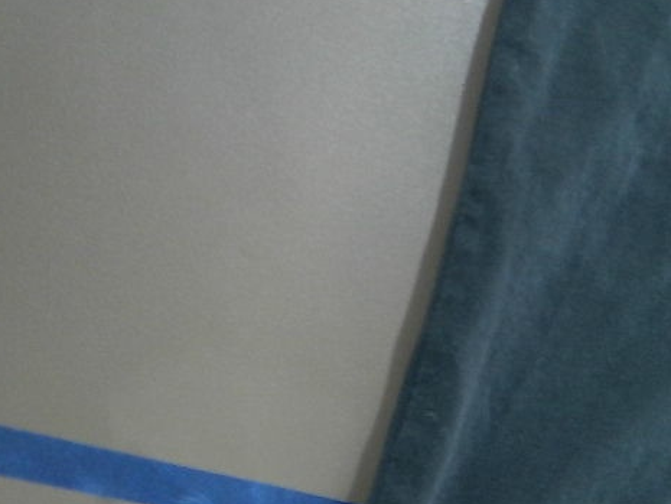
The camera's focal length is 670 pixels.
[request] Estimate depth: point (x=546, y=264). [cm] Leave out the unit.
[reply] 17.1
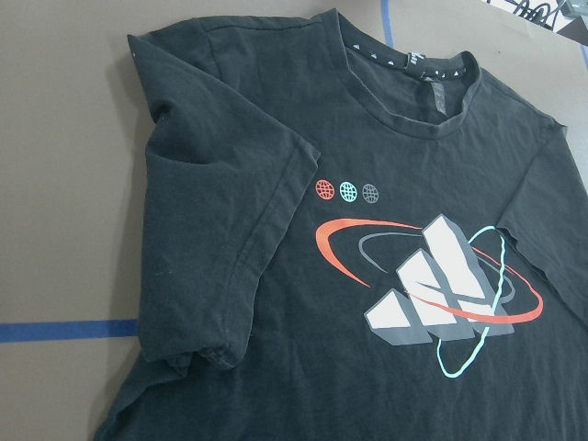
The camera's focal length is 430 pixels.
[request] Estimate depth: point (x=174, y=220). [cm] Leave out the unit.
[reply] 27.0
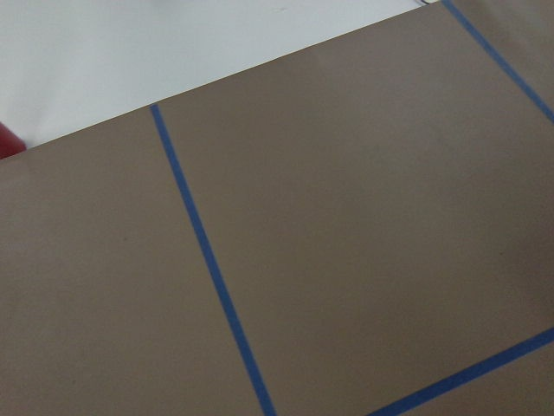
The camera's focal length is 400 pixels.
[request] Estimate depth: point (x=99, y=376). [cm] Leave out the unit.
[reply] 36.4
